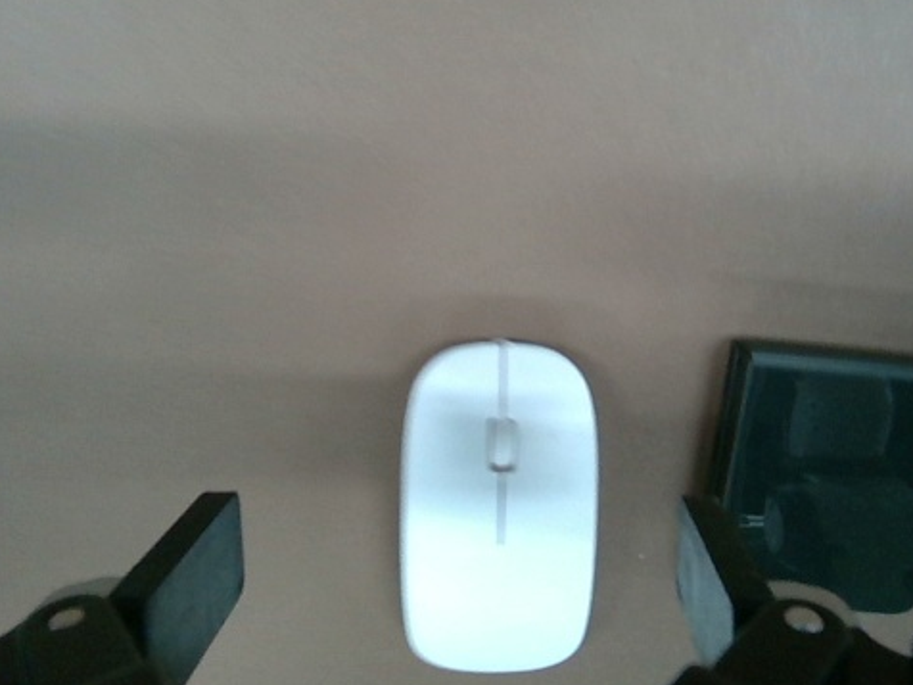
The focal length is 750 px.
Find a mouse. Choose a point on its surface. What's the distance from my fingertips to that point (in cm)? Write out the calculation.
Where the fingertips would meet: at (460, 538), depth ≈ 16.4 cm
Mouse: at (497, 522), depth ≈ 21.0 cm
Forward = object depth − fingertip depth = 21.0 − 16.4 = 4.6 cm
Right of the fingertips ≈ 0.8 cm
Down from the fingertips ≈ 1.3 cm
Distance = √(forward² + right² + down²) = √(4.6² + 0.8² + 1.3²) = 4.8 cm
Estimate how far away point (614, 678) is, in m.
0.25
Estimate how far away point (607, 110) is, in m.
0.21
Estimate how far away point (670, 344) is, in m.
0.23
